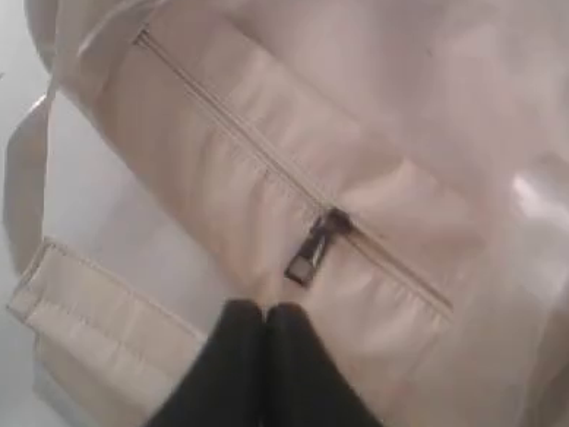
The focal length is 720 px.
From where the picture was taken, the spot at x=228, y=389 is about 9 centimetres away.
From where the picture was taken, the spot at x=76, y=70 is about 36 centimetres away.
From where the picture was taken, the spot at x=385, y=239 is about 30 centimetres away.
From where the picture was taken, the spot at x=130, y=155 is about 37 centimetres away.
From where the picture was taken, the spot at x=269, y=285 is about 32 centimetres away.
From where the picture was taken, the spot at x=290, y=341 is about 10 centimetres away.
